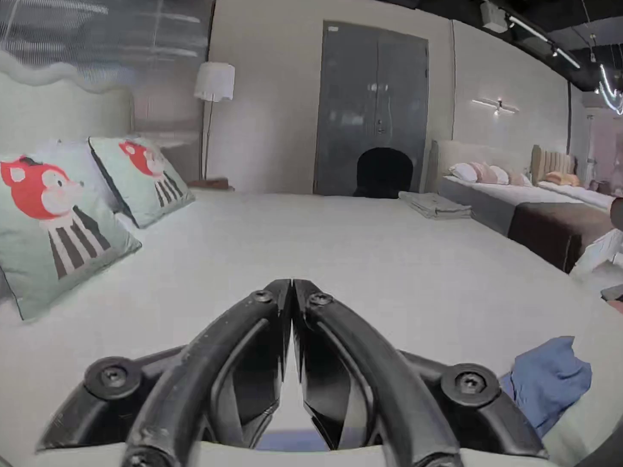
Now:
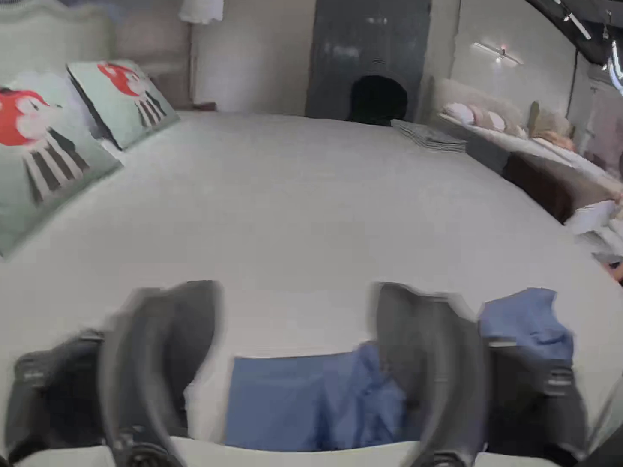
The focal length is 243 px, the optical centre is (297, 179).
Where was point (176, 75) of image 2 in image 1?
[190, 149]
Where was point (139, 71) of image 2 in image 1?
[156, 151]
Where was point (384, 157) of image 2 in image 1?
[393, 235]
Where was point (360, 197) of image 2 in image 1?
[372, 281]
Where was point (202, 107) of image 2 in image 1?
[215, 183]
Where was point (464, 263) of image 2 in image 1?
[472, 334]
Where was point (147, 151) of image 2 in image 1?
[165, 231]
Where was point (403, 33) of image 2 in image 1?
[404, 101]
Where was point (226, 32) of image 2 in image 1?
[237, 108]
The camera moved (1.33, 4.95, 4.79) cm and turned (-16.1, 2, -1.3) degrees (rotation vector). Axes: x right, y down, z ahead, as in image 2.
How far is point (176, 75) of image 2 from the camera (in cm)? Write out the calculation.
Same point in image 1: (190, 149)
Lens distortion: too large to triangulate
Depth ≈ 213.0 cm
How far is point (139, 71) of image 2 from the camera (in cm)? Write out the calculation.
Same point in image 1: (156, 151)
Lens distortion: too large to triangulate
Depth ≈ 86.4 cm
